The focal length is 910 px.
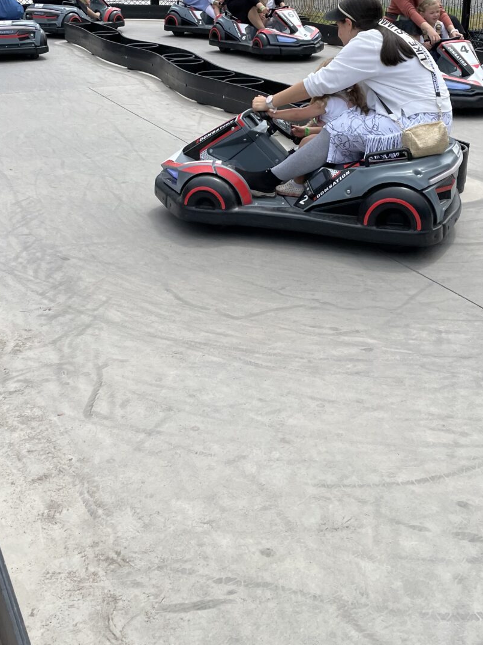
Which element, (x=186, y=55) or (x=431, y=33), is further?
(x=186, y=55)

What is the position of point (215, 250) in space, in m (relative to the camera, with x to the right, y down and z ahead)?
(-0.13, -0.37, 4.57)

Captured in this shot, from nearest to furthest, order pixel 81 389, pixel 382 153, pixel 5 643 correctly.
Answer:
1. pixel 5 643
2. pixel 81 389
3. pixel 382 153

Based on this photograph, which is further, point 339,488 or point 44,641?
point 339,488

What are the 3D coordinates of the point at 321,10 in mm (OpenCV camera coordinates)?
(1396, -5408, 15424)

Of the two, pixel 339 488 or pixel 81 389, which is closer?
pixel 339 488

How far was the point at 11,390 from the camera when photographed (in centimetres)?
323

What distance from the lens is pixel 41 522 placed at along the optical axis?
8.32 feet

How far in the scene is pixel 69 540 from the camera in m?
2.46

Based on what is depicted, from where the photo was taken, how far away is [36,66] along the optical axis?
10142 mm

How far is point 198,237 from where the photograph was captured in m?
4.77

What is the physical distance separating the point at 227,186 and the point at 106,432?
201 cm

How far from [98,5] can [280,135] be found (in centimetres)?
787

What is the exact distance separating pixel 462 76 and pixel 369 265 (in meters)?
3.98

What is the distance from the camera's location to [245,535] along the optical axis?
8.07ft

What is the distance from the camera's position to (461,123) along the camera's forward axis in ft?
24.7

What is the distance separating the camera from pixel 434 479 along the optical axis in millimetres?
2686

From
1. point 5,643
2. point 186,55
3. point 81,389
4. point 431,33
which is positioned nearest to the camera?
point 5,643

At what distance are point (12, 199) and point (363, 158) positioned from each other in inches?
87.5

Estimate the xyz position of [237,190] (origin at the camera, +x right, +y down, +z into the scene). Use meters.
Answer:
(-0.02, -0.68, 4.62)

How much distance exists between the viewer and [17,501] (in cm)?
262

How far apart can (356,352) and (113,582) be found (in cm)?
152

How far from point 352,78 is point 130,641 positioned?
296cm
